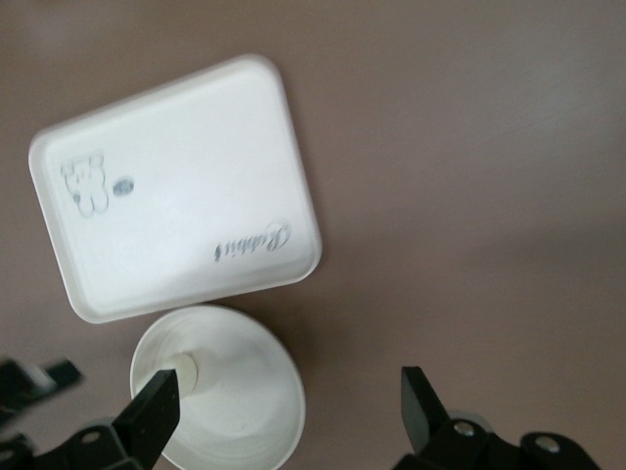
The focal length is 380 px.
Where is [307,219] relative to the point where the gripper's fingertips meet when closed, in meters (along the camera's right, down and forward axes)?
(0.003, -0.076, 0.206)

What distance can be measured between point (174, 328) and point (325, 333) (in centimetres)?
16.3

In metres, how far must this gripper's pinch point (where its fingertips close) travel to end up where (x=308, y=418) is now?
0.271

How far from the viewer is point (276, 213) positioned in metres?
0.376

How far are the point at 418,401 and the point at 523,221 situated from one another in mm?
266

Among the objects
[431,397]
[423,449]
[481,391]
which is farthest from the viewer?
[481,391]

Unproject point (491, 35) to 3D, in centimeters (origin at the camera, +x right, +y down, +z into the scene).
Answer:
(15.0, -17.1, 32.0)

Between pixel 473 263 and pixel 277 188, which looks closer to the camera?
pixel 473 263

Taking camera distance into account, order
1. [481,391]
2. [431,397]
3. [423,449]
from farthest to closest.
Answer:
[481,391] → [431,397] → [423,449]

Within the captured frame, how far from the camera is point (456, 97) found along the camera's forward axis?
1.087 ft

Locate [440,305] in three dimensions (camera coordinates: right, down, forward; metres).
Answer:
(0.118, 0.065, 0.356)

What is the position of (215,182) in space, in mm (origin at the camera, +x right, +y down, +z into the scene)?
(-101, -55, 384)

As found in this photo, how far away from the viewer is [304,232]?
372 mm

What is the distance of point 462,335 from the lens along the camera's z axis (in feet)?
1.165

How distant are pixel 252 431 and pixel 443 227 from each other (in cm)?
29.4

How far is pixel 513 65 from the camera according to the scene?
319mm

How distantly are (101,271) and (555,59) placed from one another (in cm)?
49.4

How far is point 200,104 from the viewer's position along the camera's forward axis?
37.6 centimetres

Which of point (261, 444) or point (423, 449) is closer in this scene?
point (423, 449)

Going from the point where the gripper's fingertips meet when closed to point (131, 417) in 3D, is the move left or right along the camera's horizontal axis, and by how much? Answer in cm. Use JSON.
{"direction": "left", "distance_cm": 4.5}

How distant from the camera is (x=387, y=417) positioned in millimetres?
380

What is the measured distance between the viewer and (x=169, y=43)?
1.254 feet

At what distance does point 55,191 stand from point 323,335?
34.4 cm

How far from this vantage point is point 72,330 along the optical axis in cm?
45.2

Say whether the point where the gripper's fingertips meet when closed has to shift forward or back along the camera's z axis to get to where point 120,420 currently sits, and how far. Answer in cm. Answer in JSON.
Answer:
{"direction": "back", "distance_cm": 4.9}

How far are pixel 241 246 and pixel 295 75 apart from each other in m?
0.175

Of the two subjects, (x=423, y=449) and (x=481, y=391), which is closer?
(x=423, y=449)
